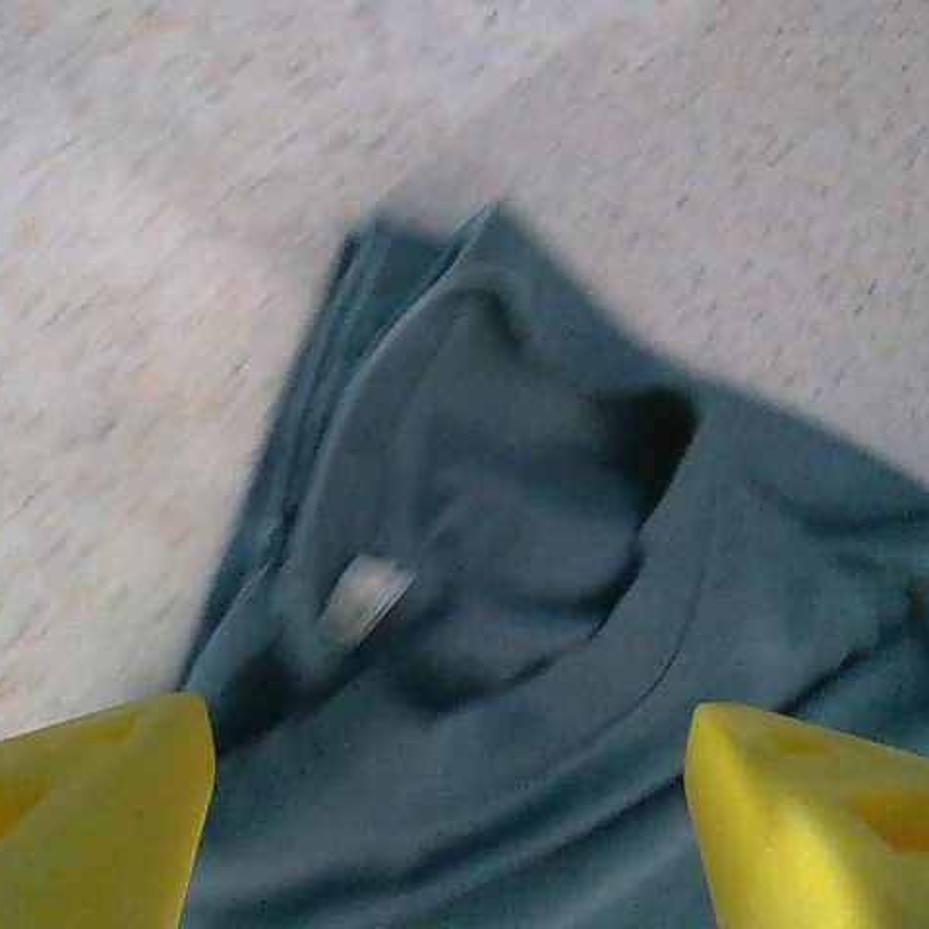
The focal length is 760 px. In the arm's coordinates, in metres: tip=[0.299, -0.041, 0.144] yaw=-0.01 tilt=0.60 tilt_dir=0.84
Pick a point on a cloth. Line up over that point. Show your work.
Cloth: at (521, 540)
Going straight down, the gripper lands at: (266, 577)
Gap right in the picture ≈ 0.075 m
Gap up in the picture ≈ 0.007 m
Picture right, in the arm's axes = (cos(yaw), sin(yaw)) = (cos(-0.01), sin(-0.01)) = (1.000, -0.010)
Picture up, in the arm's axes = (-sin(yaw), cos(yaw)) = (0.010, 1.000)
Move = gap right × picture right + gap up × picture up = 0.075 × (1.000, -0.010) + 0.007 × (0.010, 1.000) = (0.075, 0.006) m
New position = tip + move = (0.299, -0.041) + (0.075, 0.006) = (0.374, -0.035) m
Distance to move = √(0.075² + 0.006²) = 0.075 m
Lined up already (within 0.02 m)? 0.075 ≥ 0.02, so no
